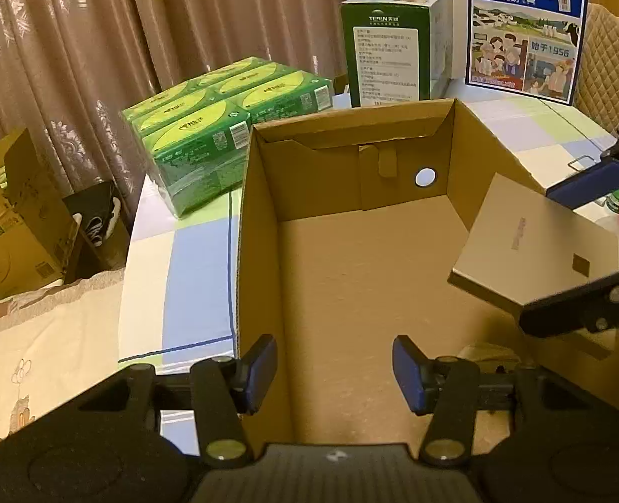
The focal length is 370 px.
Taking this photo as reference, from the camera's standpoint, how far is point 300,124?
34.8 centimetres

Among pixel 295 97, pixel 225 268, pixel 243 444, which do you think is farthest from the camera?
pixel 295 97

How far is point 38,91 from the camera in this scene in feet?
3.629

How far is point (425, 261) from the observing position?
36.2cm

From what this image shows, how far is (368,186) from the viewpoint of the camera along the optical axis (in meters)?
0.404

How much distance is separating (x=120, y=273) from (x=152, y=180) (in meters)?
0.417

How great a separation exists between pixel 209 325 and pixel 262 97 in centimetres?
30.5

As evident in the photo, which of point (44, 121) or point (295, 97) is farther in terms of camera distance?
point (44, 121)

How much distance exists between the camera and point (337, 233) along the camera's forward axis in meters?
0.408

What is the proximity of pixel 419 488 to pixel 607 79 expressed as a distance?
104.5 centimetres

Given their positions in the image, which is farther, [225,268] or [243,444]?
[225,268]

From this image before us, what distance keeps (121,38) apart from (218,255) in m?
1.237

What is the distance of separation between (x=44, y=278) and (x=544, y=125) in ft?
4.162

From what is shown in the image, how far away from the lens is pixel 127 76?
4.065ft

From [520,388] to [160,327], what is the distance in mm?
351

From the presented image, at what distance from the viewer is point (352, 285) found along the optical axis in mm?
356

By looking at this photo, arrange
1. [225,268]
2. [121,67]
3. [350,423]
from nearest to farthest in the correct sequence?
[350,423], [225,268], [121,67]

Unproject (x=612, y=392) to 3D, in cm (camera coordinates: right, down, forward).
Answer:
(18.0, 8.6, 15.8)

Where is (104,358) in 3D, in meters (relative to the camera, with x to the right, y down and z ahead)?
(-0.418, 0.214, 0.654)

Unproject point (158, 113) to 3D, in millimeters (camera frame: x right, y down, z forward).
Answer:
(-225, -202, 494)

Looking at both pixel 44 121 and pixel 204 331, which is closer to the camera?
pixel 204 331

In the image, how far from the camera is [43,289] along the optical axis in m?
0.830

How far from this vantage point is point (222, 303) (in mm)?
368
